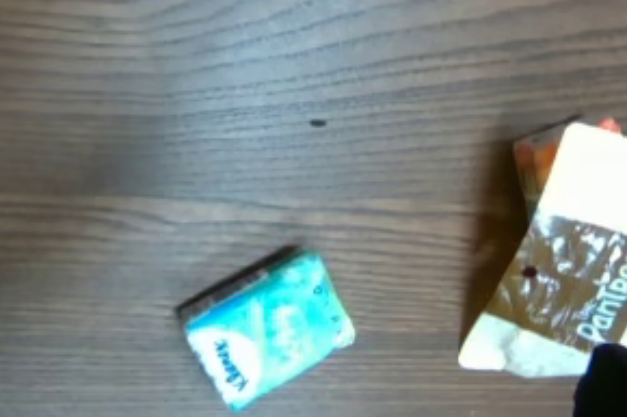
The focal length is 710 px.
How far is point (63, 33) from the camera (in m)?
0.344
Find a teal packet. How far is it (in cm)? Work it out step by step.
Pixel: (269, 323)
Edge pixels: (201, 364), (331, 286)
Apparent size = sqrt((331 - 201)**2 + (364 - 286)**2) = 152 px
True size ~ 7.3 cm
Depth = focal length * true size / apparent size = 710 * 7.3 / 152 = 34.1 cm
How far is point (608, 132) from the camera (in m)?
0.329
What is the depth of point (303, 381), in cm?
37.7
